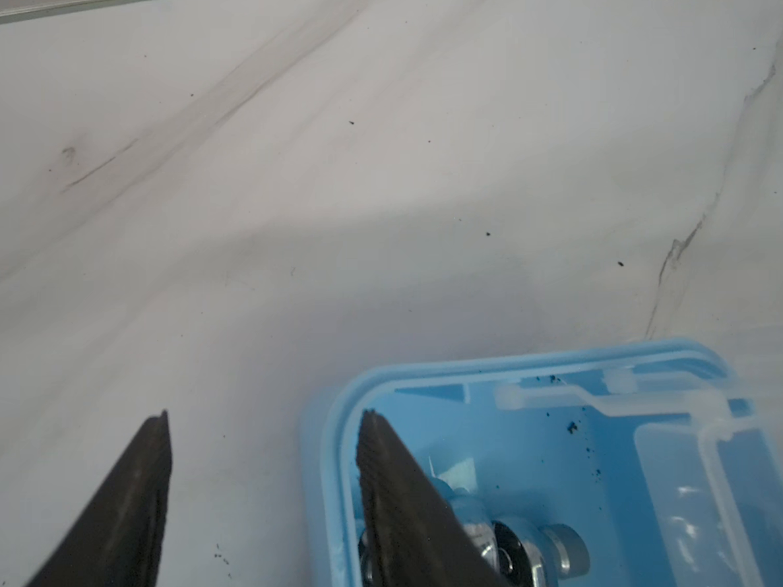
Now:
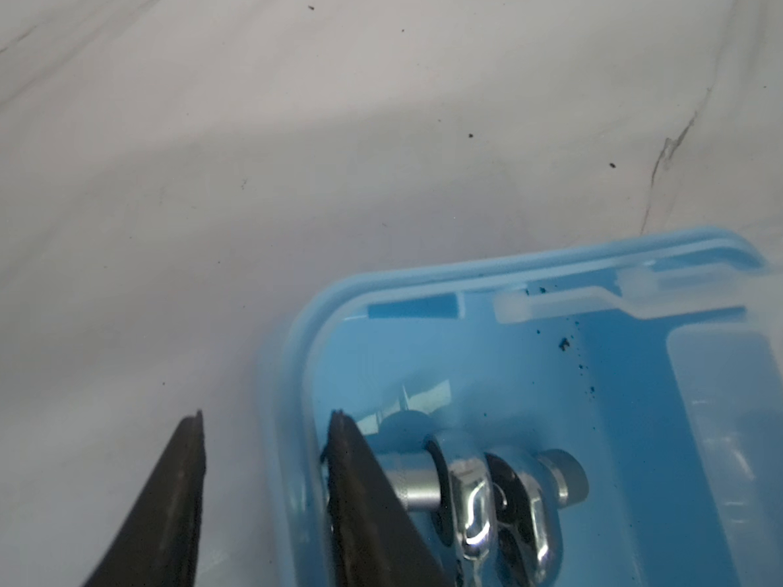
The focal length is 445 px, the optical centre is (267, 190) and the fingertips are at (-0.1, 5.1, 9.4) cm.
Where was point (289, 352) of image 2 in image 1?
[331, 424]
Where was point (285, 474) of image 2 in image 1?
[325, 523]
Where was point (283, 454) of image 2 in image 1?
[324, 506]
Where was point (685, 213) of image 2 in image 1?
[692, 312]
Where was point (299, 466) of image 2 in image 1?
[338, 516]
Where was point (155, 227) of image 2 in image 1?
[221, 306]
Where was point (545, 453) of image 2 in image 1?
[551, 526]
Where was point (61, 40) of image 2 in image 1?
[155, 151]
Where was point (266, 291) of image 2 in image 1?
[311, 366]
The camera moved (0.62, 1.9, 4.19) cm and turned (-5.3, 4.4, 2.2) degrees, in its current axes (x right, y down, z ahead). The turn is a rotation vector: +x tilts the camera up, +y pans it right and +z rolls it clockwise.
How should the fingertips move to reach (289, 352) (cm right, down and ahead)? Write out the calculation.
In image 1: (331, 424)
Lens distortion: small, but non-square pixels can throw off triangulation
Depth by eye: about 9.5 cm
Right of the camera: about 0.5 cm
Down from the camera: about 3.3 cm
Offset = (right, down, depth) - fingertips = (0.5, 3.3, 9.5) - (-0.1, 5.1, 9.4) = (0.6, -1.8, 0.1) cm
Would the fingertips close on that exact spot? maybe
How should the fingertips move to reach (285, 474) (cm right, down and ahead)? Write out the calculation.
In image 1: (325, 523)
Lens distortion: small, but non-square pixels can throw off triangulation
Depth by eye: about 8.5 cm
Right of the camera: about 0.3 cm
Down from the camera: about 5.1 cm
Offset = (right, down, depth) - fingertips = (0.3, 5.1, 8.5) - (-0.1, 5.1, 9.4) = (0.4, 0.0, -0.9) cm
Would the fingertips close on that exact spot? yes
